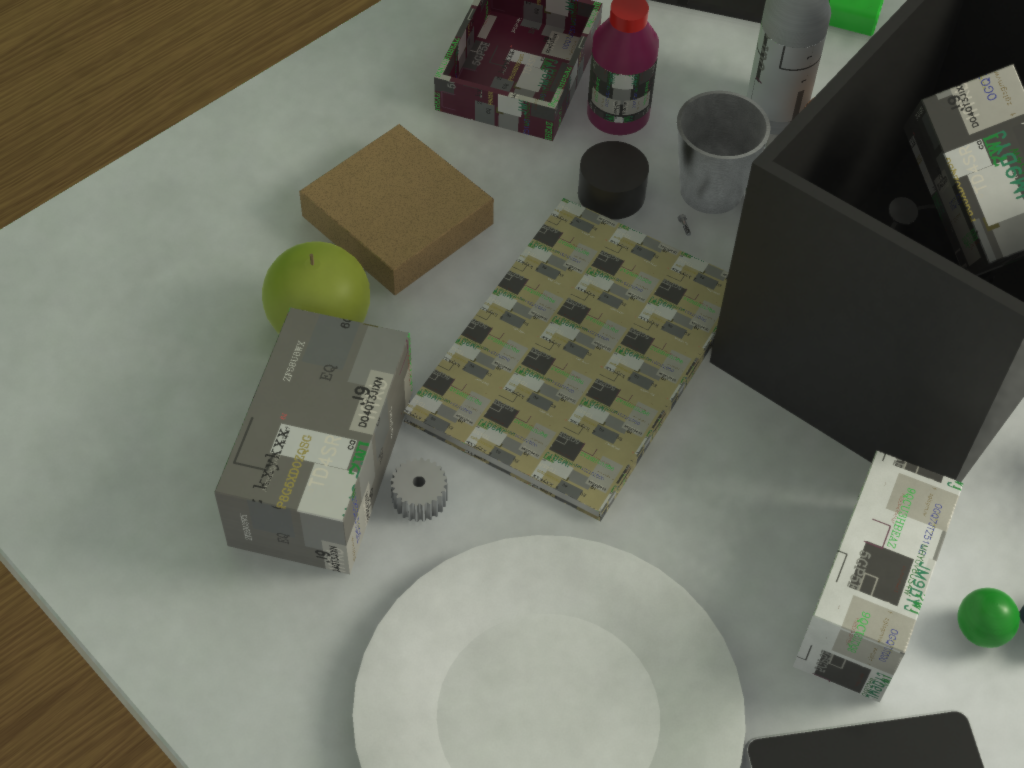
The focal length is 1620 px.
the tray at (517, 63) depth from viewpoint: 1.38 m
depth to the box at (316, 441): 1.08 m
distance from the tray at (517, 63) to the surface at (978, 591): 0.60 m
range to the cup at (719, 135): 1.30 m
